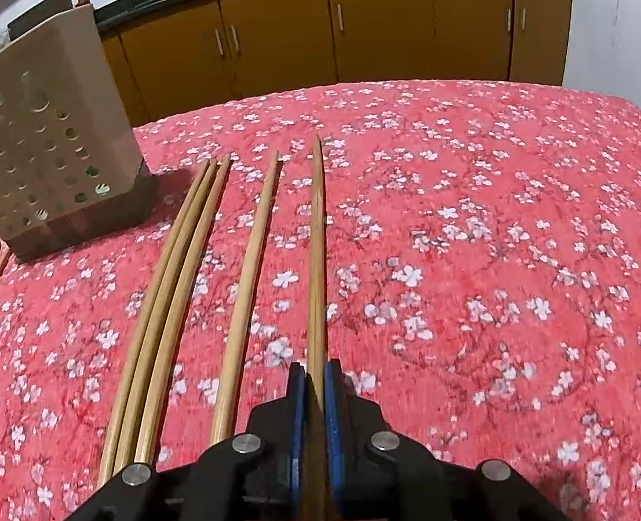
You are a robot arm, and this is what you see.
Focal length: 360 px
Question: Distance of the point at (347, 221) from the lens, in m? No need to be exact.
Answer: Roughly 0.19 meters.

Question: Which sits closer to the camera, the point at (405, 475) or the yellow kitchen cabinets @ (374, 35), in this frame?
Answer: The point at (405, 475).

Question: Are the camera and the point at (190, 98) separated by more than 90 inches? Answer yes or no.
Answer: No.

